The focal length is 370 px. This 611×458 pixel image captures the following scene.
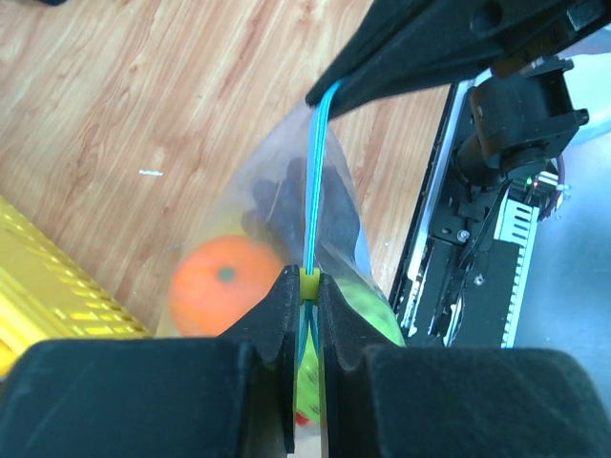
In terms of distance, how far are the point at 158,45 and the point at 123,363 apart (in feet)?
1.687

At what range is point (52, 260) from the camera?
32.1cm

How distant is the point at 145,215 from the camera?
0.406m

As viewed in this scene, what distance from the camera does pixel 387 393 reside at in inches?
1.25

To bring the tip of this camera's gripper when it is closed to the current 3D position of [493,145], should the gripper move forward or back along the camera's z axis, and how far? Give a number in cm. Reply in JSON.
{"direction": "forward", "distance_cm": 16.8}

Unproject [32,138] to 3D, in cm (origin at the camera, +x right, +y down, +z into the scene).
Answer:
(-31.7, -10.6, 41.8)

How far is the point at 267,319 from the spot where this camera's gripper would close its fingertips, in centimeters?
5.7

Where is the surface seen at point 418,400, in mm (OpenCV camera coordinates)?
(9, 14, 31)

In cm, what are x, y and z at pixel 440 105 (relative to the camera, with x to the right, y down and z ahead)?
(15.9, -15.6, 45.6)

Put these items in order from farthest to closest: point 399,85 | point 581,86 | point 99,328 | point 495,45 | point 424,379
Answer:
1. point 581,86
2. point 99,328
3. point 399,85
4. point 495,45
5. point 424,379

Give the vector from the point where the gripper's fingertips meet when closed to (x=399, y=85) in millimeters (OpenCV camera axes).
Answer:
(39, -83, 12)

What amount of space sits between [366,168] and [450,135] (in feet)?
0.363

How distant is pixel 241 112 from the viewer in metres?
0.439

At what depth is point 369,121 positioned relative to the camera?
44.6 centimetres

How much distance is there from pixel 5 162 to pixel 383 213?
0.426 metres

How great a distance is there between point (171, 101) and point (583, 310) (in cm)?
52.6

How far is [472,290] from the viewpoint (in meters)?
0.403

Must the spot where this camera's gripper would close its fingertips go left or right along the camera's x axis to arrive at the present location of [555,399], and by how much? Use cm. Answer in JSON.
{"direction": "right", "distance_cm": 2.2}

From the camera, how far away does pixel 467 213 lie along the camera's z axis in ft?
1.358

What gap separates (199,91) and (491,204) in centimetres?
36.5

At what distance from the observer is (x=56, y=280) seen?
0.899 feet

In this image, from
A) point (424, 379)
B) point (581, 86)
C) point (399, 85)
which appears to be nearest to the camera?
point (424, 379)

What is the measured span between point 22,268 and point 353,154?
329 millimetres

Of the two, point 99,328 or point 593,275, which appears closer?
point 99,328

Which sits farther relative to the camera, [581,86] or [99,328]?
[581,86]

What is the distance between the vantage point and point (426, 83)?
0.164 metres
